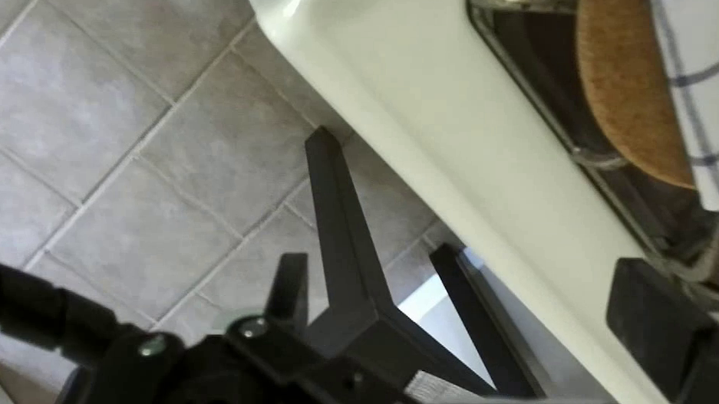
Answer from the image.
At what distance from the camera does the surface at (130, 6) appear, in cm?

Maybe 108.3 centimeters.

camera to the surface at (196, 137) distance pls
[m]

The camera is 1.204 meters from the surface at (196, 137).

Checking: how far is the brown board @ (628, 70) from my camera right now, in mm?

The camera is 259 millimeters from the brown board @ (628, 70).

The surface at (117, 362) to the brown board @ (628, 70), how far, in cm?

Roughly 24.6 centimeters.

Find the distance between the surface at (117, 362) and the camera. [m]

Roughly 0.101 meters from the viewpoint.

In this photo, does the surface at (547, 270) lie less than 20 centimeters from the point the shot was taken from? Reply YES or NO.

NO

